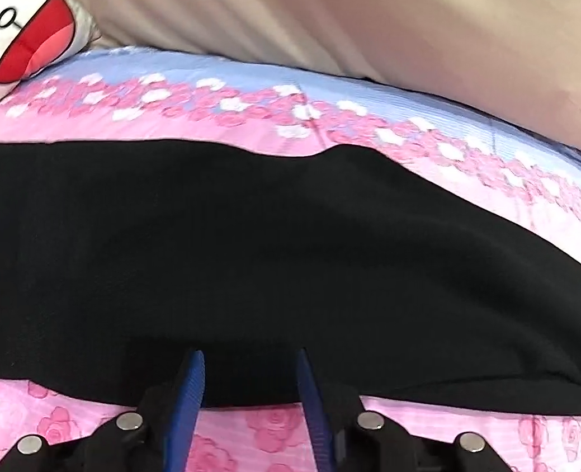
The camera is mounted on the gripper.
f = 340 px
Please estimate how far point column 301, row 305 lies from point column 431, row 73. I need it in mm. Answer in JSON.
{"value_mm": 405}

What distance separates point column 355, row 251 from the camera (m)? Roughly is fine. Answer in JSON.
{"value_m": 0.23}

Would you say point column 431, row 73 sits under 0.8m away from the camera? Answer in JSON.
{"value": true}

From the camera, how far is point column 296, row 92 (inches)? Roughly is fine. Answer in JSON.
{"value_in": 17}

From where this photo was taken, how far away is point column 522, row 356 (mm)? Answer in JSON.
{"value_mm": 200}

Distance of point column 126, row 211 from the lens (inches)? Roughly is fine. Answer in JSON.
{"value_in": 9}

